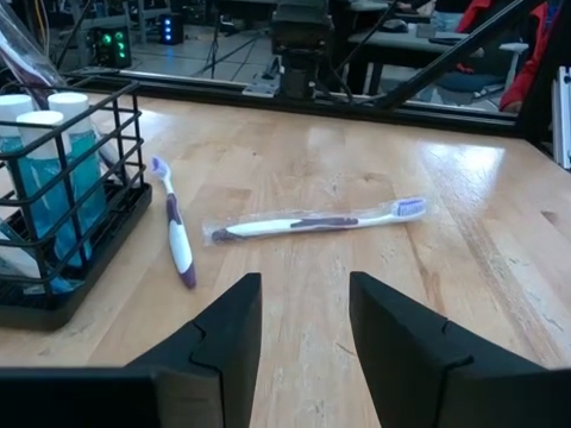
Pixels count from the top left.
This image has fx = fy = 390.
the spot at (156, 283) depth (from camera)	24.6 cm.
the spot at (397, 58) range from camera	112.6 cm.
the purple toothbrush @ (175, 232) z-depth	28.2 cm.
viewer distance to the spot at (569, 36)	53.8 cm.
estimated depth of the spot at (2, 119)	21.3 cm.
